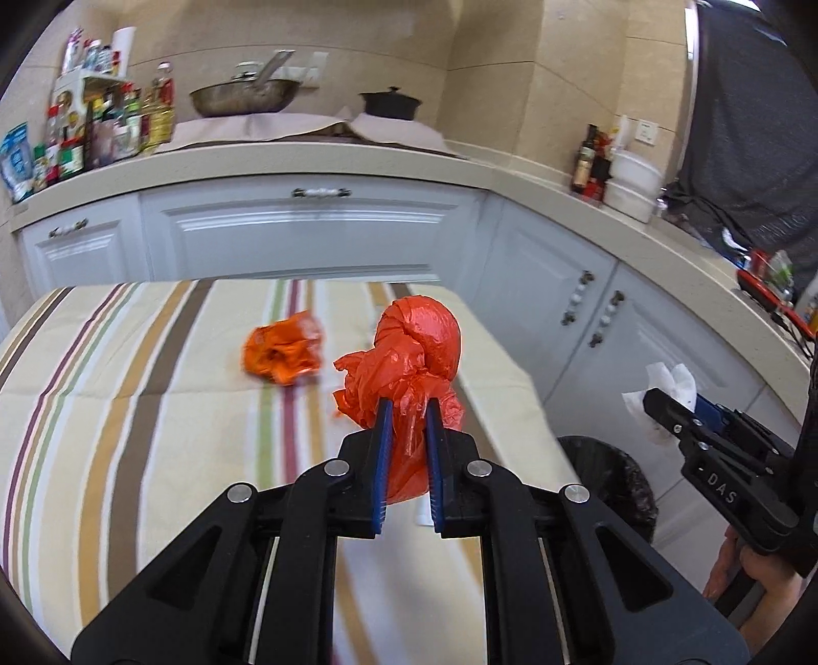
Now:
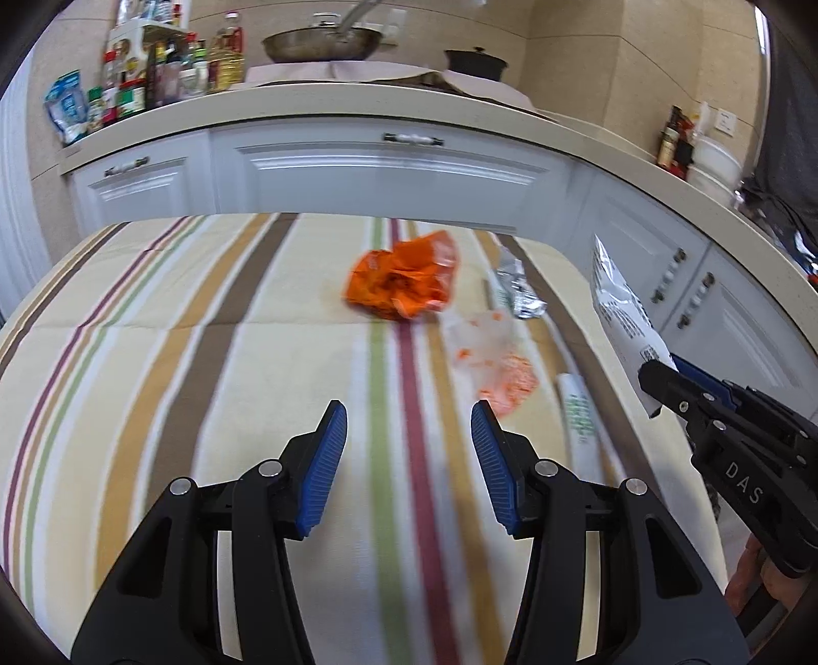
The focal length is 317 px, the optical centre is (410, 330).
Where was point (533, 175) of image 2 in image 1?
[442, 212]
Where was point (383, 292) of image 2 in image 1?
[268, 362]
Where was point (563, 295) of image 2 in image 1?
hidden
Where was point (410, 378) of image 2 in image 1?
[291, 434]
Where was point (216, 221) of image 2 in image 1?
[144, 291]
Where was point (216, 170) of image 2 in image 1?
[146, 232]
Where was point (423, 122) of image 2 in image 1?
[330, 174]
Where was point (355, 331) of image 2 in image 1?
[249, 396]
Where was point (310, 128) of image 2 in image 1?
[226, 189]
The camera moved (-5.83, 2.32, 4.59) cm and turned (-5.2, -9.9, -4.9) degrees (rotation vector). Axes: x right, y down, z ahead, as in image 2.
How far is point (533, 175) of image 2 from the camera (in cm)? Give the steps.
In image 1: (442, 212)
Lens distortion: too large to triangulate
Depth ≈ 62.8 cm
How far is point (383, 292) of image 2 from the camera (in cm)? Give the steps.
In image 1: (268, 362)
Lens distortion: too large to triangulate
Depth ≈ 22.7 cm
